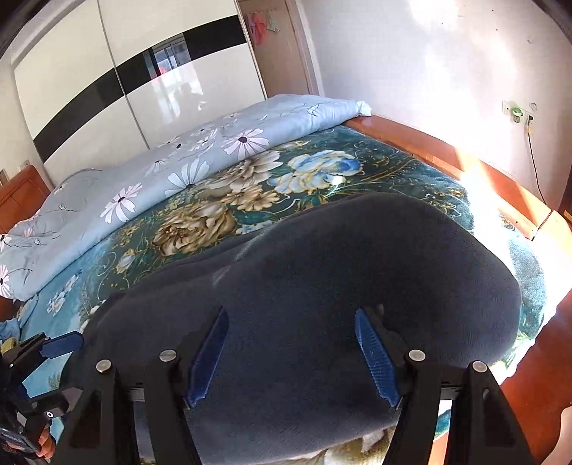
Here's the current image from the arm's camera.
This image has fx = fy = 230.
Please compute the straight-line distance between the surface at <329, 222> and the surface at <277, 56>. (in cm) roughly 372.3cm
Please compute the straight-line distance between the surface at <231, 362> and the surface at <370, 336>. (in cm) roughly 9.6cm
Please compute the straight-line distance between the surface at <386, 74> and the surface at <382, 390>. (in cm) roughly 240.5cm
